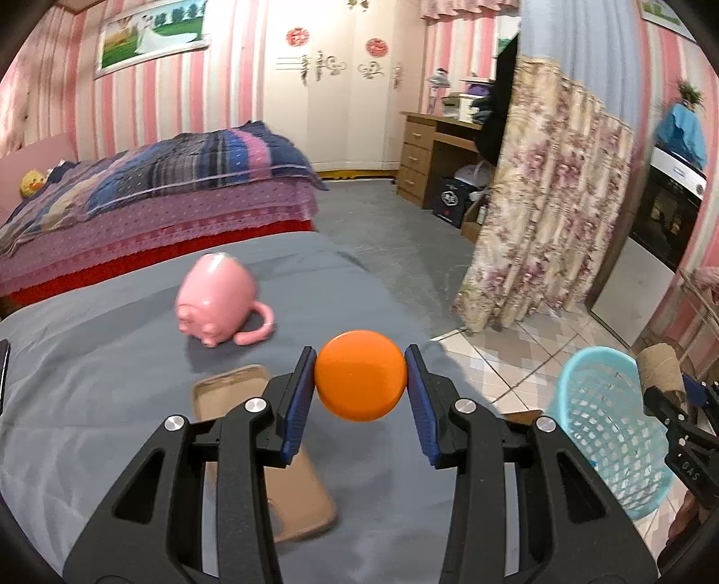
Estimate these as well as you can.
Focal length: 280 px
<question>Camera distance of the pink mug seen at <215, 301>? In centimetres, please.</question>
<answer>23.2 cm</answer>
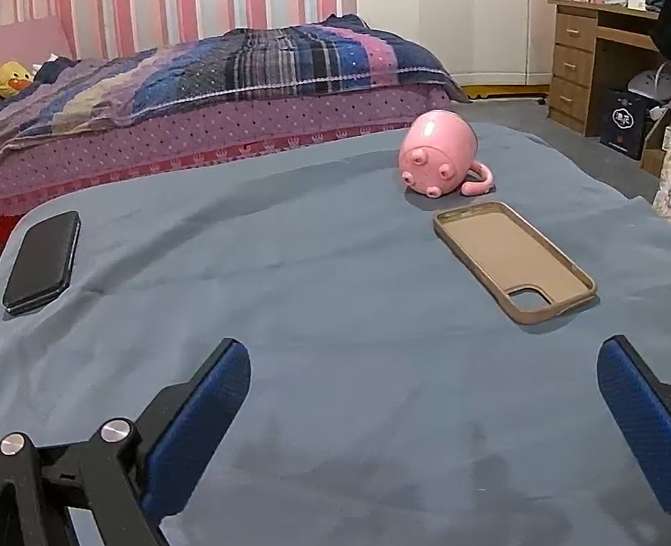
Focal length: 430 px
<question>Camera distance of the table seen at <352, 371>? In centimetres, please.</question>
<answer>25.6 cm</answer>
